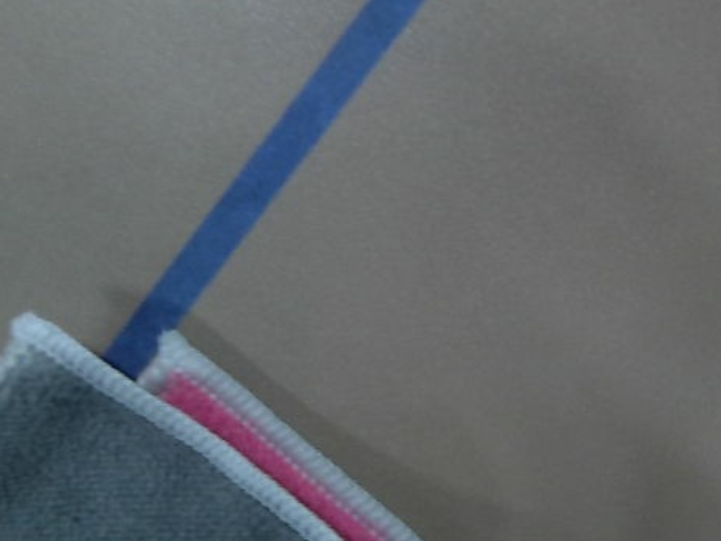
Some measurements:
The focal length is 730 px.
Prompt: Taking depth into account, what's the distance between the surface at 21,201 and the surface at 668,404?
Response: 15.9 centimetres.

Prompt: Is the surface at 381,502 more than 10 centimetres from where the picture was taken? Reply YES or NO.
Response: YES.

Prompt: please estimate depth for the surface at 186,248
Response: 17.3 centimetres.

